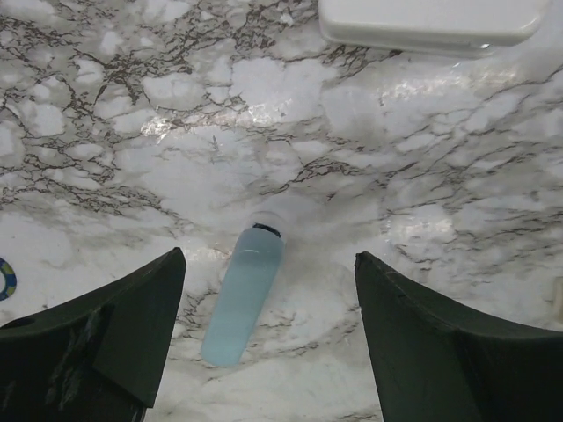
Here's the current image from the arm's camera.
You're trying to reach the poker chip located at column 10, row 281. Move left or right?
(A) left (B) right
A
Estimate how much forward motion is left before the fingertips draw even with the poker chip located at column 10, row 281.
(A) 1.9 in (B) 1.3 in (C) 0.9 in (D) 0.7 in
A
